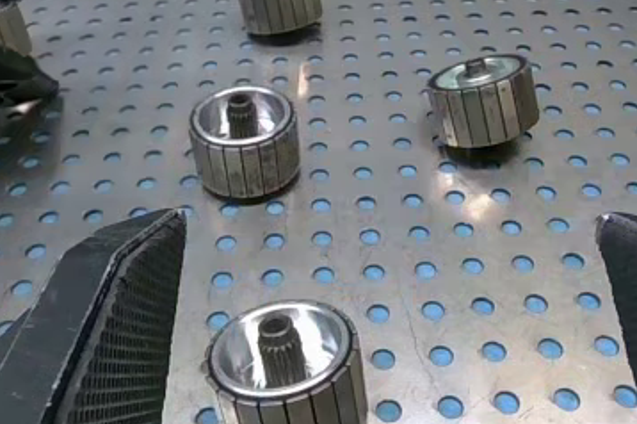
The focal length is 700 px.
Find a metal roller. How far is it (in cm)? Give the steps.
Pixel: (283, 362)
Opposite edges: (218, 398), (362, 374)
Size in pixels = sqrt((362 - 218)^2 + (398 - 374)^2) = 146 px
Real size ≈ 3.2 cm
Distance = focal length * real size / size in pixels = 700 * 3.2 / 146 = 15.3 cm
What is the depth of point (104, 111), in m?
0.275
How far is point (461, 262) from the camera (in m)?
0.205
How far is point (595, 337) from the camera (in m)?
0.182
